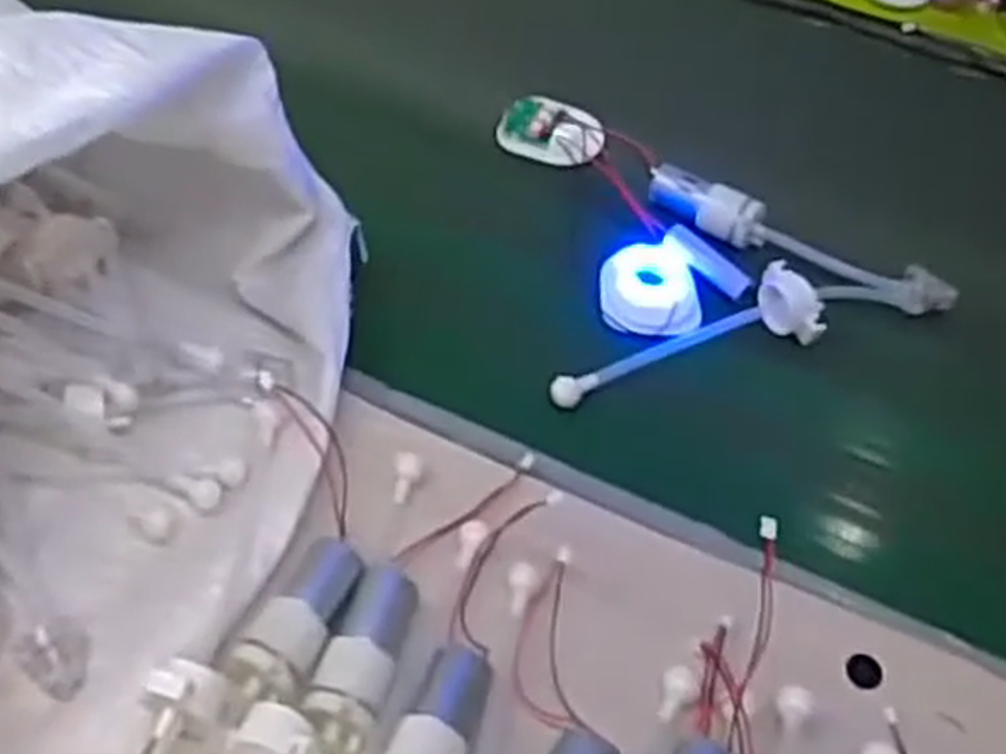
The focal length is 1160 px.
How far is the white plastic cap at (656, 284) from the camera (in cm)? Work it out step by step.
Edge pixels: (598, 289), (697, 290)
Physical size ≈ 4.9 cm
Size in pixels = sqrt((697 - 598)^2 + (290 - 289)^2) = 99 px
Depth = focal length * physical size / size in pixels = 1160 * 4.9 / 99 = 57.4 cm
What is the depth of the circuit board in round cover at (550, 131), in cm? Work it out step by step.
Edge pixels: (500, 116), (604, 149)
Physical size ≈ 6.2 cm
Size in pixels = sqrt((604 - 500)^2 + (149 - 116)^2) = 109 px
Depth = focal length * physical size / size in pixels = 1160 * 6.2 / 109 = 66.0 cm
